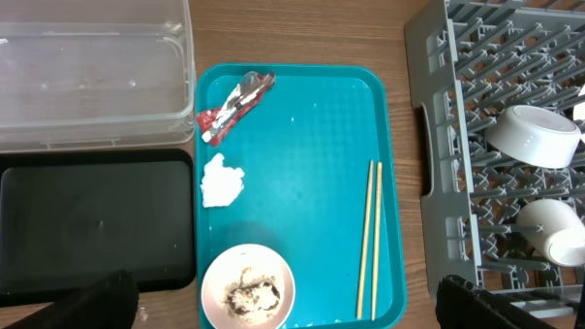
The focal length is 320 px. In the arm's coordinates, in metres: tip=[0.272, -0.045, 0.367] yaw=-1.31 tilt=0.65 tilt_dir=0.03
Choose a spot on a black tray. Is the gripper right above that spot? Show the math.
Black tray: pixel (86, 216)
Going straight down, the gripper lands at: (243, 244)
Offset right in the image: about -0.215 m
Offset up in the image: about 0.033 m
Image right, in the arm's axes = (cos(yaw), sin(yaw)) = (cos(-1.31), sin(-1.31)) = (0.258, -0.966)
Image up, in the arm's axes = (-sin(yaw), cos(yaw)) = (0.966, 0.258)
Move = offset right * image right + offset up * image up = -0.215 * (0.258, -0.966) + 0.033 * (0.966, 0.258) = (-0.024, 0.216) m
Target = tip + move = (0.272, -0.045) + (-0.024, 0.216) = (0.248, 0.171) m
Length of the move = sqrt((-0.024)^2 + 0.216^2) = 0.217 m
Lined up (within 0.02 m)? 0.217 >= 0.02, so no
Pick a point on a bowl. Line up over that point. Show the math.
Bowl: pixel (245, 256)
Going straight down, the gripper lands at: (243, 244)
Offset right in the image: about 0.004 m
Offset up in the image: about -0.017 m
Image right, in the arm's axes = (cos(yaw), sin(yaw)) = (cos(-1.31), sin(-1.31)) = (0.258, -0.966)
Image up, in the arm's axes = (-sin(yaw), cos(yaw)) = (0.966, 0.258)
Move = offset right * image right + offset up * image up = 0.004 * (0.258, -0.966) + (-0.017) * (0.966, 0.258) = (-0.015, -0.008) m
Target = tip + move = (0.272, -0.045) + (-0.015, -0.008) = (0.257, -0.053) m
Length of the move = sqrt((-0.015)^2 + (-0.008)^2) = 0.017 m
Lined up before the move (within 0.02 m)? 0.017 < 0.02, so yes
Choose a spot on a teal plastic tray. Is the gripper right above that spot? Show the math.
Teal plastic tray: pixel (303, 144)
Going straight down, the gripper lands at: (243, 244)
Offset right in the image: about 0.090 m
Offset up in the image: about 0.153 m
Image right, in the arm's axes = (cos(yaw), sin(yaw)) = (cos(-1.31), sin(-1.31)) = (0.258, -0.966)
Image up, in the arm's axes = (-sin(yaw), cos(yaw)) = (0.966, 0.258)
Move = offset right * image right + offset up * image up = 0.090 * (0.258, -0.966) + 0.153 * (0.966, 0.258) = (0.171, -0.047) m
Target = tip + move = (0.272, -0.045) + (0.171, -0.047) = (0.443, -0.092) m
Length of the move = sqrt(0.171^2 + (-0.047)^2) = 0.177 m
Lined up (within 0.02 m)? 0.177 >= 0.02, so no
